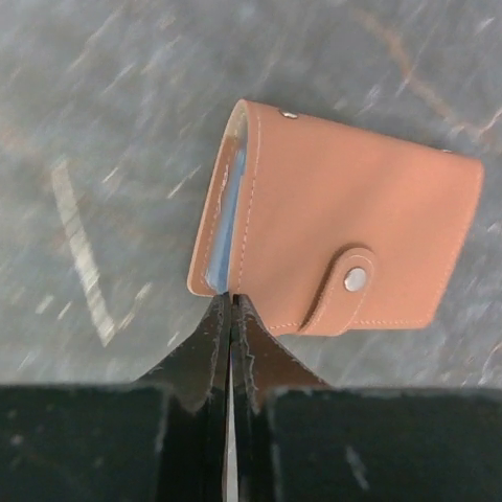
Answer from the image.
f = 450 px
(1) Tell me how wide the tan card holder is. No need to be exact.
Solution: around 8 centimeters
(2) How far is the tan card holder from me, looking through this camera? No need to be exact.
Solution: around 16 centimeters
